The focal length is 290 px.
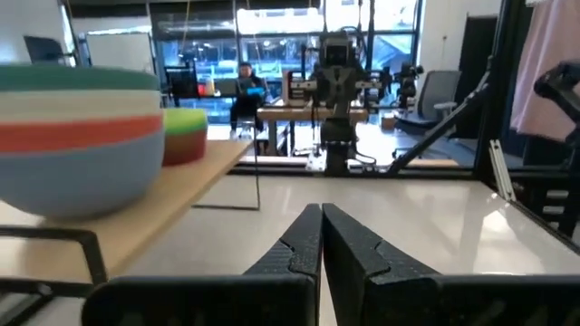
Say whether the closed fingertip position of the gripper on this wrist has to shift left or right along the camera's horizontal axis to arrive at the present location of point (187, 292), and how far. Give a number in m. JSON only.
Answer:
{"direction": "left", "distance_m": 0.023}

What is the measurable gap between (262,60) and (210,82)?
87.2cm

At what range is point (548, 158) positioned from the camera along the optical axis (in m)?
3.173

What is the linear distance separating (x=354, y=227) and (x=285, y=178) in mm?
727

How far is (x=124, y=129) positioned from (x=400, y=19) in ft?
16.422

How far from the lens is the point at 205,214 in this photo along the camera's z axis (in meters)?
0.626

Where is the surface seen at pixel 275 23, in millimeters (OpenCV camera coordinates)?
(-263, -2143, 4373)

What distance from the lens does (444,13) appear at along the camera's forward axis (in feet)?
13.872

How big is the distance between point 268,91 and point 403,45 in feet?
7.199

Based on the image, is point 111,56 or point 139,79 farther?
point 111,56

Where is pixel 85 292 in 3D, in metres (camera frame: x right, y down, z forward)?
(-0.138, 0.085, 0.193)

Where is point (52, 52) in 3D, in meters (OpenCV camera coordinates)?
(-3.163, -1.502, 3.816)

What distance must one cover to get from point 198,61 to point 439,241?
4.706 m

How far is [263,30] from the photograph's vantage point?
4405 mm

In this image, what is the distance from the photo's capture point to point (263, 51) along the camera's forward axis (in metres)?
4.472

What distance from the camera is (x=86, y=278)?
0.650 ft

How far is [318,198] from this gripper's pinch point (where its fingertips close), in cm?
58.5

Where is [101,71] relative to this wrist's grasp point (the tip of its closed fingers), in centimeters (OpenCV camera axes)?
(-15.9, -9.2, 11.6)

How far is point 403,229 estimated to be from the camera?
1.829ft

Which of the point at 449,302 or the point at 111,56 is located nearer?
the point at 449,302

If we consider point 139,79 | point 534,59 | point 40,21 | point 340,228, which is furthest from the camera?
point 40,21

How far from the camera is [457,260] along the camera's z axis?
0.466m

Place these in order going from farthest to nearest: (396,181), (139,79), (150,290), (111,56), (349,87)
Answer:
(111,56)
(396,181)
(349,87)
(139,79)
(150,290)

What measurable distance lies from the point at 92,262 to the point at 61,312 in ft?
0.878

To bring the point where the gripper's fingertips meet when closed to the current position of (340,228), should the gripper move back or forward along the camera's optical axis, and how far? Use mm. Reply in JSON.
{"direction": "back", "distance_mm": 27}

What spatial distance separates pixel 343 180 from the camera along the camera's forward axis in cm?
79.9

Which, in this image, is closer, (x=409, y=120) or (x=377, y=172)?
(x=377, y=172)
